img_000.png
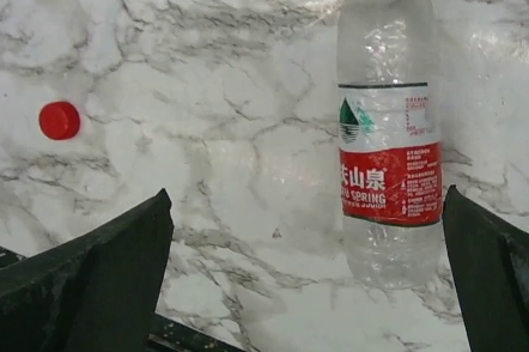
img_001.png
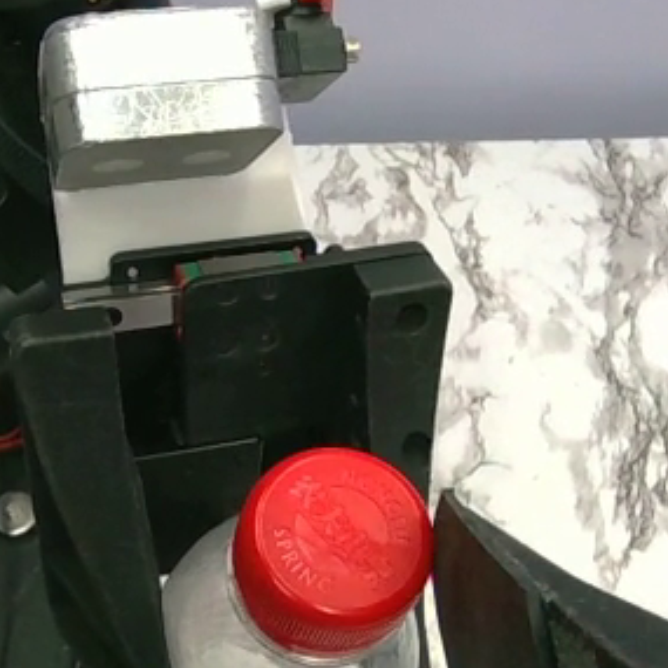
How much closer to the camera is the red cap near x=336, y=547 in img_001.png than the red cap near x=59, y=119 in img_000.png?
9.3 inches
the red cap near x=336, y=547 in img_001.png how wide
1.2 inches
